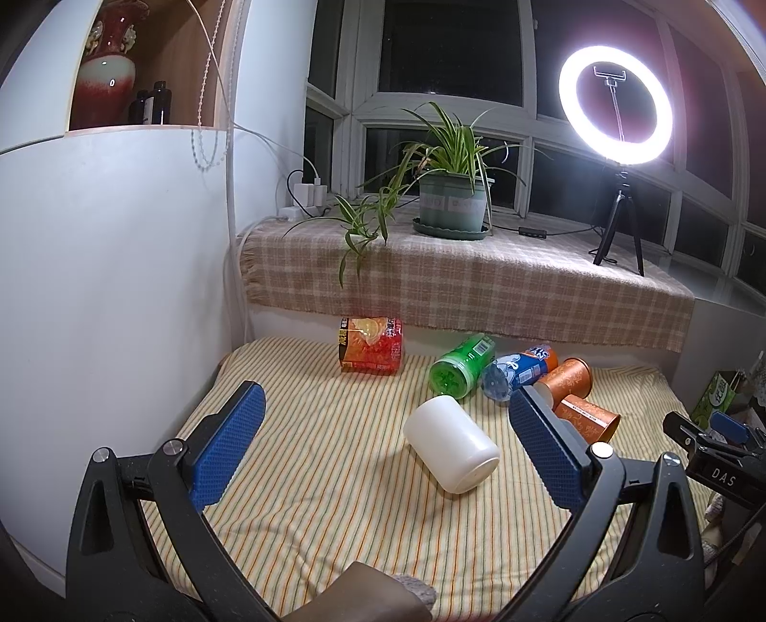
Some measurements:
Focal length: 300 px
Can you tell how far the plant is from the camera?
0.495m
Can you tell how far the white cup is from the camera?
0.267m
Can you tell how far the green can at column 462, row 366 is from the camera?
0.390m
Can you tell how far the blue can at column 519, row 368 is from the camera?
0.385m
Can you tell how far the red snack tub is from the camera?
0.436m
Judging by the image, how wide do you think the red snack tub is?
0.095m
